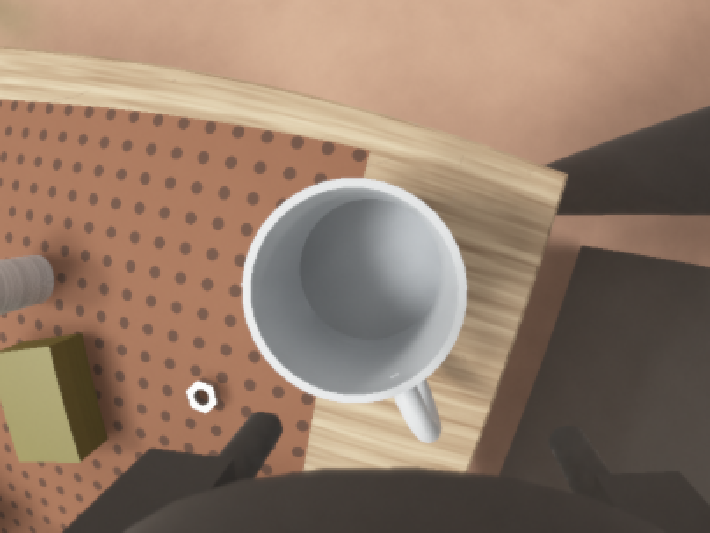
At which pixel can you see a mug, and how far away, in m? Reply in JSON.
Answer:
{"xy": [357, 296], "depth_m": 0.264}

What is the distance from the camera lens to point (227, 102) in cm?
26.7

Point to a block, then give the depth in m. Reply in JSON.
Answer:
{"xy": [50, 400], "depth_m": 0.255}

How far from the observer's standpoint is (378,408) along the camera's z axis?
27.3 centimetres

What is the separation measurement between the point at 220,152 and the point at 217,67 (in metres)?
0.768

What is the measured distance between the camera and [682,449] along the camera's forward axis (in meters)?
0.410

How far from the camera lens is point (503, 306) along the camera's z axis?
0.262 m

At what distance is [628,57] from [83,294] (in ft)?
3.256

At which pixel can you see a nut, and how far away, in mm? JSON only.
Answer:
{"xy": [199, 400], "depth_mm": 278}

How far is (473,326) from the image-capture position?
264mm

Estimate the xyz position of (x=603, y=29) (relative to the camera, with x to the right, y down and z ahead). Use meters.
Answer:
(0.465, -0.481, 0.857)

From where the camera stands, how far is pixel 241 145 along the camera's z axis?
10.52 inches

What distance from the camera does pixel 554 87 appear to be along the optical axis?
0.879m

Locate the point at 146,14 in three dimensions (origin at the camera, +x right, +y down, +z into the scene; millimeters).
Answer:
(-444, -527, 940)

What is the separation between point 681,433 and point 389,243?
15.31 inches

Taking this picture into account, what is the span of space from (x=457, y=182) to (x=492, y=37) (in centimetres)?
76.0

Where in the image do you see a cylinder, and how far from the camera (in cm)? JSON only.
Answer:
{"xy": [4, 285], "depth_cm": 23.7}

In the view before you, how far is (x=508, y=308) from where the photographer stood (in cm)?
26.2
